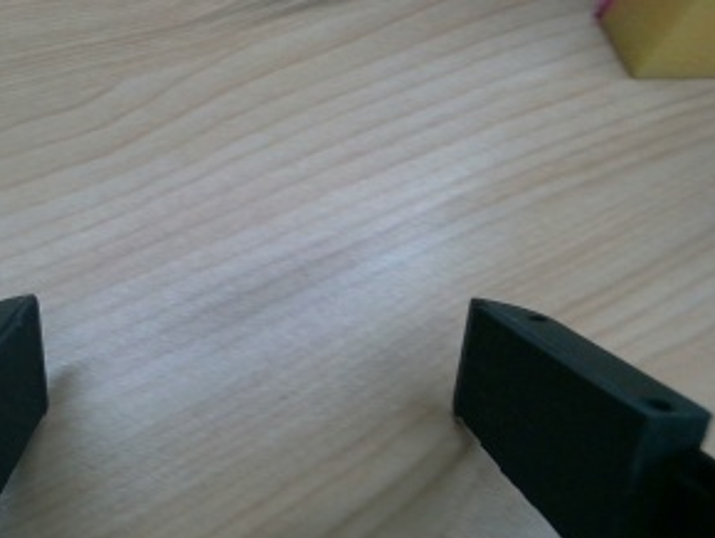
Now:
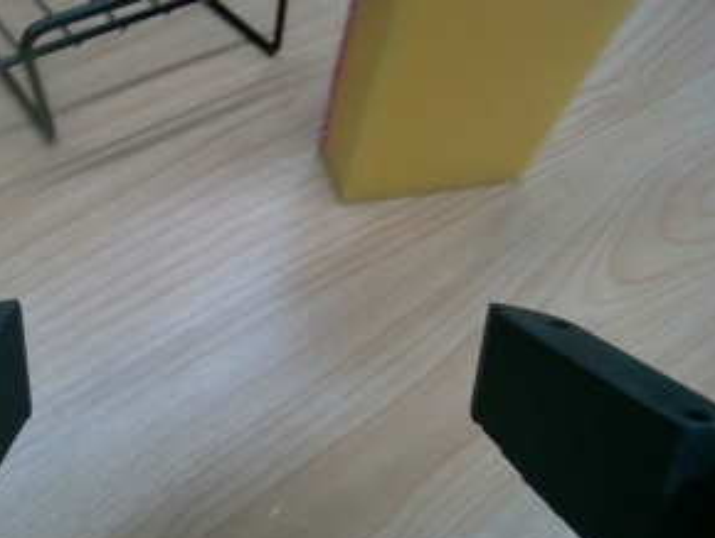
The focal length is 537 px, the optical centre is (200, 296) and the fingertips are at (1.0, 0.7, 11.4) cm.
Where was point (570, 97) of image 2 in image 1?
out of view
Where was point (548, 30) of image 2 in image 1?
out of view
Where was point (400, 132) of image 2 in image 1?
out of view
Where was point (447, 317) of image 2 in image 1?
out of view
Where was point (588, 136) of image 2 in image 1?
out of view
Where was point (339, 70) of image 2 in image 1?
out of view
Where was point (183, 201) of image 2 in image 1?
[430, 55]
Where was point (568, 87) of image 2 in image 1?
out of view
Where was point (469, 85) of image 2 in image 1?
out of view
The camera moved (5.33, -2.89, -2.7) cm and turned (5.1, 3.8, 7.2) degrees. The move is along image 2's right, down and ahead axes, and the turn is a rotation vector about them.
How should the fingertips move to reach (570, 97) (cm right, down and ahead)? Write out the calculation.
Same point in image 1: out of view, so can't triangulate
Depth by eye ≈ 16.3 cm
Right of the camera ≈ 11.4 cm
Down from the camera ≈ -6.1 cm
Offset = (right, down, depth) - fingertips = (11.4, -6.1, 16.3) - (1.0, 0.7, 11.4) = (10.4, -6.8, 4.9) cm
Would closing now pinch that exact spot? no
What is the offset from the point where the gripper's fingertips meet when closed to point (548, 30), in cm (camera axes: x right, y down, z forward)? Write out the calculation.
Same point in image 1: out of view, so can't triangulate
Depth by eye ≈ 14.2 cm
Right of the camera = (x - centre x) * depth / focal length = (548 - 200) * 14.2 / 537 = 9.2 cm
Down from the camera = (y - centre y) * depth / focal length = (30 - 296) * 14.2 / 537 = -7.0 cm
Offset = (right, down, depth) - fingertips = (9.2, -7.0, 14.2) - (1.0, 0.7, 11.4) = (8.2, -7.7, 2.8) cm
Would closing now pinch that exact spot? no
